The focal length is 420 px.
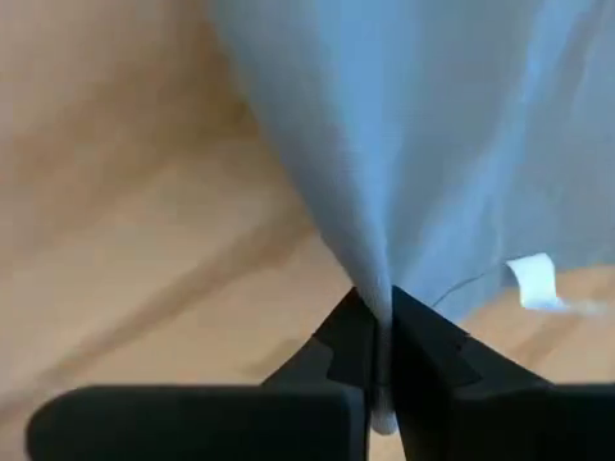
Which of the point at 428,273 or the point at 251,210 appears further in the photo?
the point at 428,273

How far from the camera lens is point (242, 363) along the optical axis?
15.6cm

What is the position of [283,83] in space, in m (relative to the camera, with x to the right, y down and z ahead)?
(-0.007, -0.044, 0.126)

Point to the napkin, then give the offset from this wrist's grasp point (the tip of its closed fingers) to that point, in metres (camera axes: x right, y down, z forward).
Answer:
(482,128), offset (0.049, -0.060, 0.049)

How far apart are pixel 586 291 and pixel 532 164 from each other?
9.1cm

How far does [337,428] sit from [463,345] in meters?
0.043

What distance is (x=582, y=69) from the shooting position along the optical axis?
0.163 meters

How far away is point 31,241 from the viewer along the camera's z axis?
0.119 m

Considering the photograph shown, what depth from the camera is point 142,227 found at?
0.417 ft

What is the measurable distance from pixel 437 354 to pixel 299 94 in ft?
0.297

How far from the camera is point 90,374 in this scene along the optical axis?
0.139 metres

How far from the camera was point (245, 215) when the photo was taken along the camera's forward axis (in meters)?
0.135

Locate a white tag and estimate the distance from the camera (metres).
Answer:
(533, 282), 0.197 metres

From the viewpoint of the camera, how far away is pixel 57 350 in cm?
13.3

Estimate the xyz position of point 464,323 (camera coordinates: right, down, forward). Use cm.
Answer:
(7.5, 4.5, 19.3)

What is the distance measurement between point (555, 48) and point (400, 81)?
7.0 cm

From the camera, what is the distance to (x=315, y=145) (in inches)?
5.18

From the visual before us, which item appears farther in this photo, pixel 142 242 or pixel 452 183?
pixel 452 183

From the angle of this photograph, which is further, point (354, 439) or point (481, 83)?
point (481, 83)
